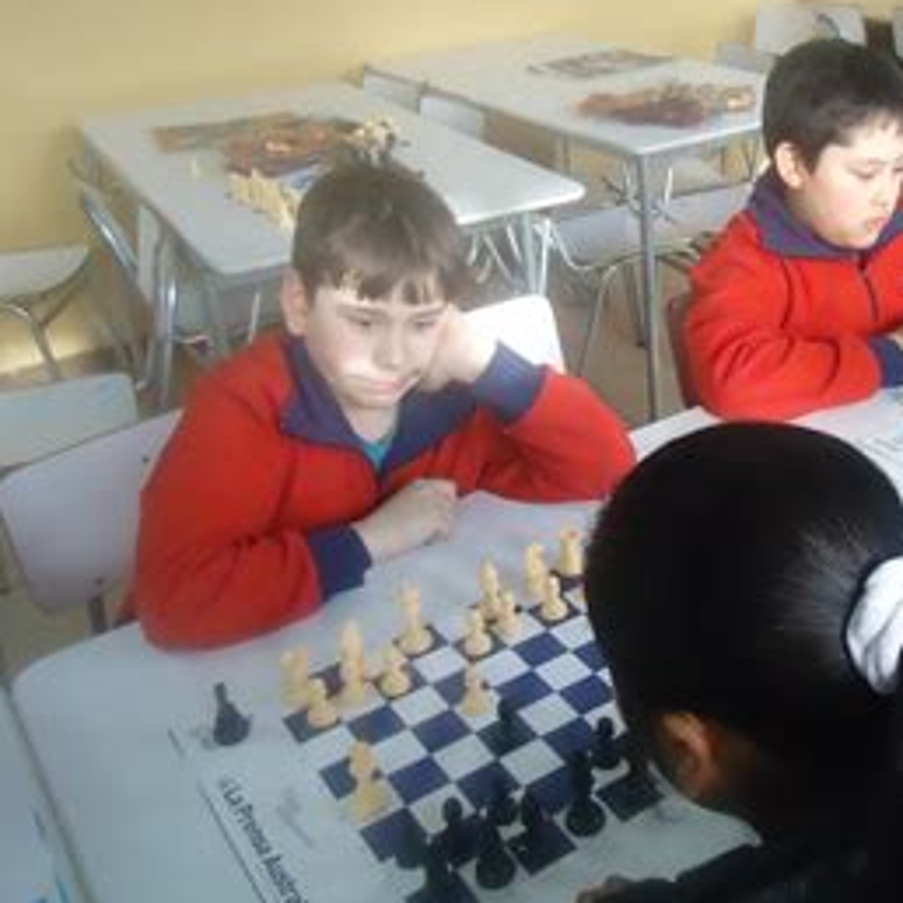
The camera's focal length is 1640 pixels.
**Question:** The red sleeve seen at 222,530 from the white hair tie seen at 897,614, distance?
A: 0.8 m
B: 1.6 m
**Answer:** A

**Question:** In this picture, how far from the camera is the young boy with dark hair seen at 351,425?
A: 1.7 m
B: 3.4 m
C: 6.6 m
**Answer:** A

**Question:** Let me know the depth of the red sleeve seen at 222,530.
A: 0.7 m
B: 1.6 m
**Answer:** B

